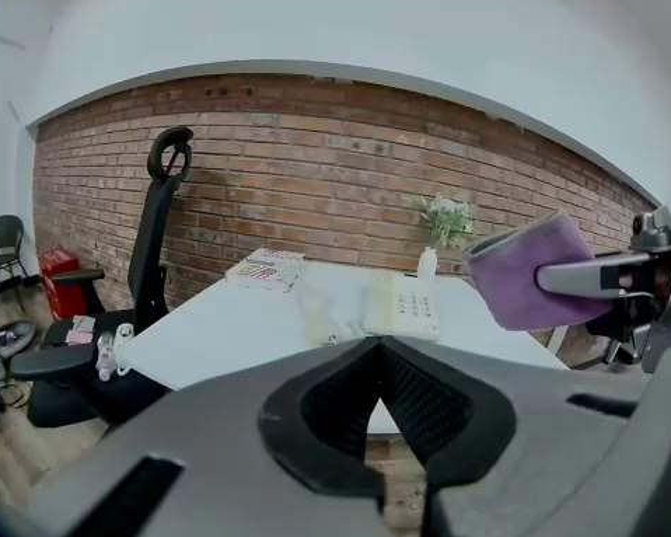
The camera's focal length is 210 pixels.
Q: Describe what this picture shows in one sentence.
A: A wide-angle view past a gripper shows a white table with a phone and flowers by a brick wall, a black office chair on the left, and a purple cloth held by another gripper on the right.
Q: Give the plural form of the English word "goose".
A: Geese
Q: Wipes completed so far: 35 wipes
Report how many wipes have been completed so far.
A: 35 wipes have been completed so far.
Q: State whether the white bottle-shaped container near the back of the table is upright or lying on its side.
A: It is standing upright.
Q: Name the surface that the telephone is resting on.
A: A white table
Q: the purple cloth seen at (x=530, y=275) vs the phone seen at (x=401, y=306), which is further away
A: phone
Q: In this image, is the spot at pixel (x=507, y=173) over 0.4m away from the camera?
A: Yep
